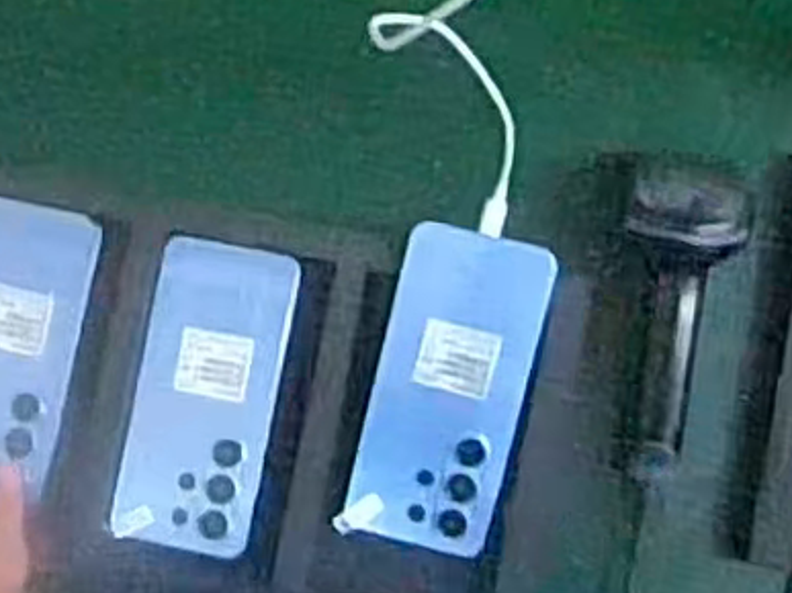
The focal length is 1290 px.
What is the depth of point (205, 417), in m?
0.705
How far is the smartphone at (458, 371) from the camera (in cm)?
68.8
